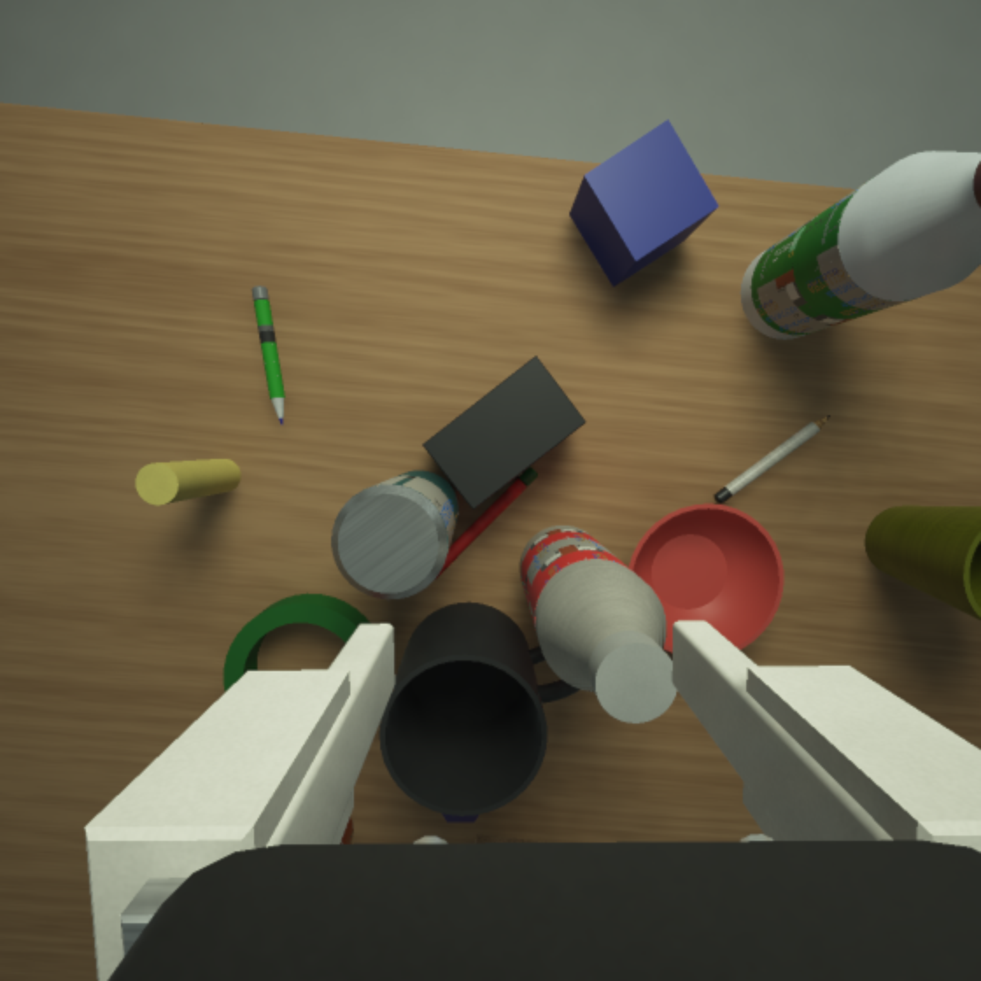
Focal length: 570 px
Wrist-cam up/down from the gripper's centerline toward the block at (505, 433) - Up
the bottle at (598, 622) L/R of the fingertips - Right
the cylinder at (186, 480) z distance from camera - 12.3 in
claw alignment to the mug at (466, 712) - Left: 1.1 in, down: 5.2 in
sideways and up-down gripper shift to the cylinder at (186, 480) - Left: 7.1 in, up: 1.3 in
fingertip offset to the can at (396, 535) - Left: 2.1 in, up: 0.6 in, forward: 4.1 in
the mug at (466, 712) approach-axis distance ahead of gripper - 9.2 in
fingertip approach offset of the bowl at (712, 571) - 9.3 in
